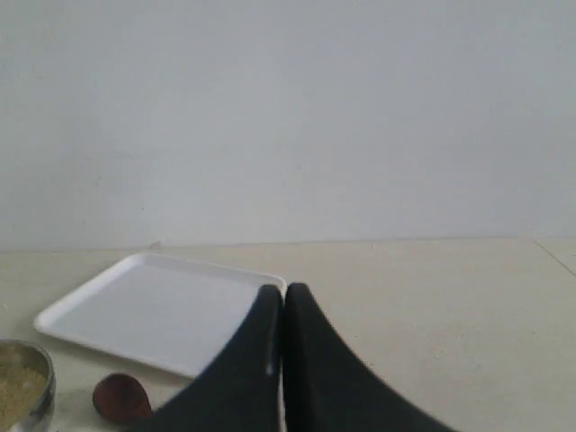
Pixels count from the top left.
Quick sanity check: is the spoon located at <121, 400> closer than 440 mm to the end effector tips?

yes

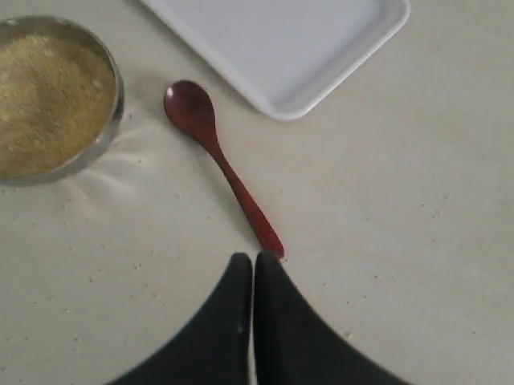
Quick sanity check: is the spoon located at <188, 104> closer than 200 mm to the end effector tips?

no

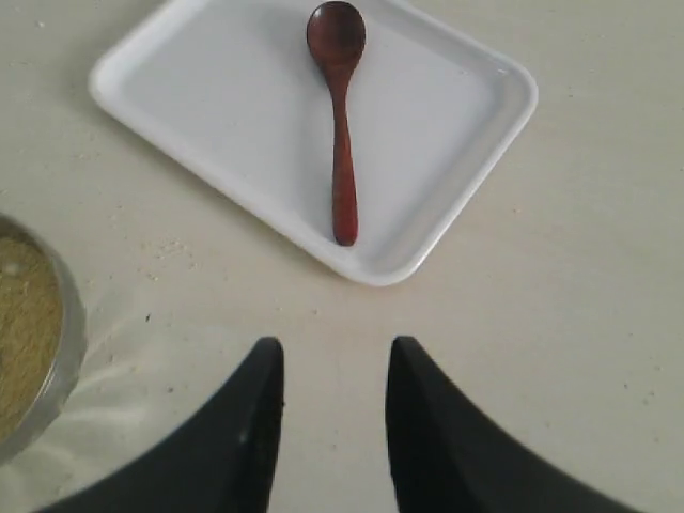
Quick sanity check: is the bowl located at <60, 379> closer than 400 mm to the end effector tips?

yes

